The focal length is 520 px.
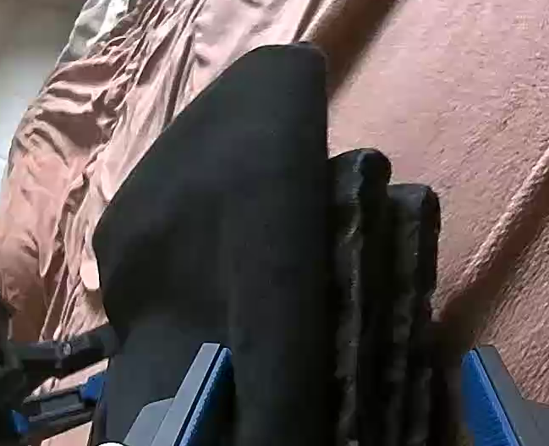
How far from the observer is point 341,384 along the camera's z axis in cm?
11.8

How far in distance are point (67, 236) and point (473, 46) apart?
77.9cm

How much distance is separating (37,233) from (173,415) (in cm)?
87.7

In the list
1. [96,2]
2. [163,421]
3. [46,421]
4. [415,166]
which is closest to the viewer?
[163,421]

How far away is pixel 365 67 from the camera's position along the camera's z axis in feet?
0.729

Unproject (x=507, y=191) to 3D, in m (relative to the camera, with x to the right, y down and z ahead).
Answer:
(0.061, -0.008, 0.131)

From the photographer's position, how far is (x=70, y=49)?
115.6cm

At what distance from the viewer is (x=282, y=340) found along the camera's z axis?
0.389ft

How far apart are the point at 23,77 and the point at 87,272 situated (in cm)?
114.0

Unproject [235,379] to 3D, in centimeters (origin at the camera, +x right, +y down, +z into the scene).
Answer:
(-1.0, 3.6, 12.0)

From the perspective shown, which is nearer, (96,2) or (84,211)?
(84,211)

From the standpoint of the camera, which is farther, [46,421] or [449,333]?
[46,421]

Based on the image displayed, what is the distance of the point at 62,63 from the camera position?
115.5cm

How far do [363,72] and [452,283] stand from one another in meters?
0.118

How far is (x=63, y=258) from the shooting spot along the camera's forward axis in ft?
2.731

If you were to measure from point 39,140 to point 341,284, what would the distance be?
1.059 m

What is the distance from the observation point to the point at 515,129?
135 mm

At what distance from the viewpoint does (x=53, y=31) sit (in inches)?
64.18

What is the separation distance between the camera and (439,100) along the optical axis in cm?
17.1

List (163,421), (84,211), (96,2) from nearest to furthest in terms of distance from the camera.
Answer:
(163,421)
(84,211)
(96,2)

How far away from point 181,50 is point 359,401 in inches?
18.45

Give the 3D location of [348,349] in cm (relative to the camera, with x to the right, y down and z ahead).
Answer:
(1.7, 2.9, 12.1)

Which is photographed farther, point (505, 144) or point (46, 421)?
point (46, 421)
